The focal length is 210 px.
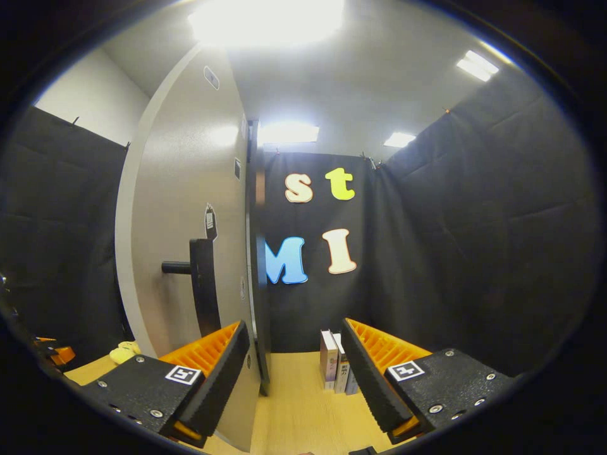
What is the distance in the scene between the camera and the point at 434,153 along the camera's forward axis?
749mm

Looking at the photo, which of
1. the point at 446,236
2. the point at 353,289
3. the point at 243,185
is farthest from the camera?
the point at 353,289

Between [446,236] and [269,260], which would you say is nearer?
[446,236]

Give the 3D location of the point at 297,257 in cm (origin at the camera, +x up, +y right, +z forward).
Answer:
(-18.4, -3.2, 107.7)

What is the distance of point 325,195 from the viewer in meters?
1.242

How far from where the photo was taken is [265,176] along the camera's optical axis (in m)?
1.251

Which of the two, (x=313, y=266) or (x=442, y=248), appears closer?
(x=442, y=248)

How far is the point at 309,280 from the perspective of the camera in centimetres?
103.3

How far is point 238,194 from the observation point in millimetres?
367

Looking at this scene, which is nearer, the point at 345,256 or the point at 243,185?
the point at 243,185

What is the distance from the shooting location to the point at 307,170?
1308 mm

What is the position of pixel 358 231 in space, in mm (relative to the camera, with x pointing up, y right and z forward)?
(-26, 321, 1152)

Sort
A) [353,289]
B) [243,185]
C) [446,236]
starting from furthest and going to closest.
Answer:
[353,289] → [446,236] → [243,185]

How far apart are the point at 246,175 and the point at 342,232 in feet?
2.688

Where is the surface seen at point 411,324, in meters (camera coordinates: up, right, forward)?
(-0.495, 0.504, 0.725)

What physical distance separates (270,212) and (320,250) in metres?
0.378

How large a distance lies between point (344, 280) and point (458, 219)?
675 mm

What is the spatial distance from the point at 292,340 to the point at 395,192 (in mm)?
1098

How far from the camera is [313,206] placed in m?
1.202

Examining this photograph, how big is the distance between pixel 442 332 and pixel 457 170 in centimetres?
76.0

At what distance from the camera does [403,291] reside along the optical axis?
841 mm

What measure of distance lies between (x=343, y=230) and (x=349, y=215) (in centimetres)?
12.2

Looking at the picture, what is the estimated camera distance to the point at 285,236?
1.115 meters
